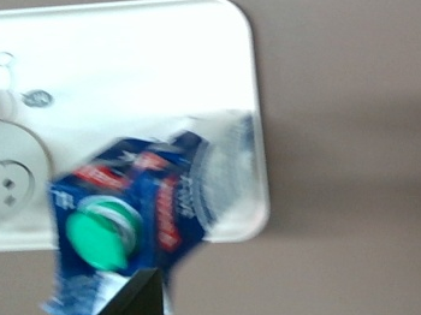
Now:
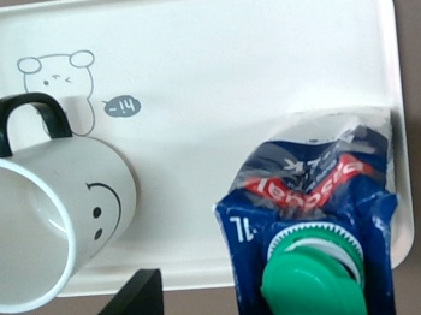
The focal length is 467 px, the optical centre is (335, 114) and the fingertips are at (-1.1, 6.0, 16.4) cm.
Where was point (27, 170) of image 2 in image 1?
out of view
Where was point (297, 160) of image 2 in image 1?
[133, 152]
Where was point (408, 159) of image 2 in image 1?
[264, 152]
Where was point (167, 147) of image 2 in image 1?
[75, 133]
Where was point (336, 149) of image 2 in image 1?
[148, 148]
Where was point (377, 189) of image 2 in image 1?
[150, 178]
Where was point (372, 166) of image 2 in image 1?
[171, 161]
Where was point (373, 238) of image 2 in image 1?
[142, 209]
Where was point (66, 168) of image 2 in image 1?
out of view
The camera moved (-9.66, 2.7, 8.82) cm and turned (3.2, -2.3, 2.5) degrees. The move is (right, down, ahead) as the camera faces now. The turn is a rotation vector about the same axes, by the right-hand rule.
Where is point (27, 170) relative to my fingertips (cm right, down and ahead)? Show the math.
Match in image 1: out of view, so can't triangulate
Depth ≈ 26.4 cm
Right of the camera ≈ -17.6 cm
Down from the camera ≈ 3.2 cm
Offset = (right, down, depth) - fingertips = (-17.6, 3.2, 26.4) - (-1.1, 6.0, 16.4) = (-16.5, -2.8, 10.0) cm
Is that point where the fingertips would close? no
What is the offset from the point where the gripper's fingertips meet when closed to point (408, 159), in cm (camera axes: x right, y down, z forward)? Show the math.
Match in image 1: (264, 152)
Lens distortion: small
With the camera's turn undone = (264, 152) rotated by (-3.2, 2.3, -2.5) degrees = (285, 181)
Parallax in x = 285 - 408 = -123 px
Pixels from centre = 285 - 335 = -50 px
Depth = (focal length * move right - pixels from centre * move ahead) / parallax = (467 * (-9.66) - (-50) * 8.82) / (-123) = (-4511.22 - (-441)) / (-123) = -4070.22 / (-123) = 33.1 cm
Right of the camera = (x - centre x) * depth / focal length = (408 - 335) * 33.1 / 467 = 5.2 cm
Down from the camera = (y - centre y) * depth / focal length = (159 - 114) * 33.1 / 467 = 3.2 cm
Offset = (right, down, depth) - fingertips = (5.2, 3.2, 33.1) - (-1.1, 6.0, 16.4) = (6.3, -2.8, 16.7) cm
Is that point where the fingertips would close? no
